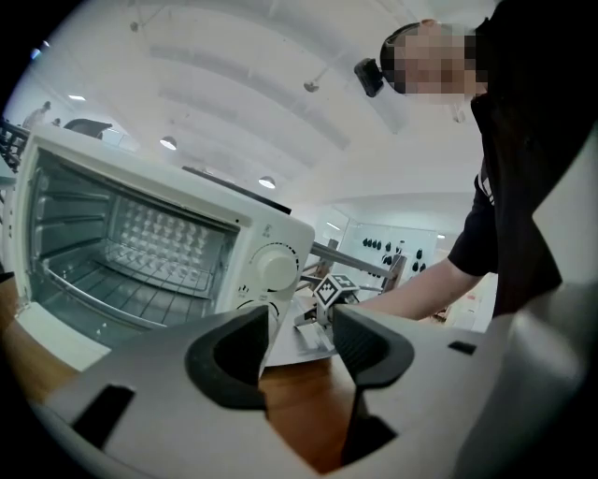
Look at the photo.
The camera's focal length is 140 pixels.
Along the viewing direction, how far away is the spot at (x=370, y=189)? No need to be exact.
2.2 m
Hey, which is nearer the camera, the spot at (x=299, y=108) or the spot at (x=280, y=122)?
The spot at (x=299, y=108)
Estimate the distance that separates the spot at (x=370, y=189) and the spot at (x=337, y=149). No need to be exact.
1.8 m
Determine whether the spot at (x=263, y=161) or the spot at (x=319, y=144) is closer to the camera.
The spot at (x=319, y=144)
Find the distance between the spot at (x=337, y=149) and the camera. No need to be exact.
3.2 m
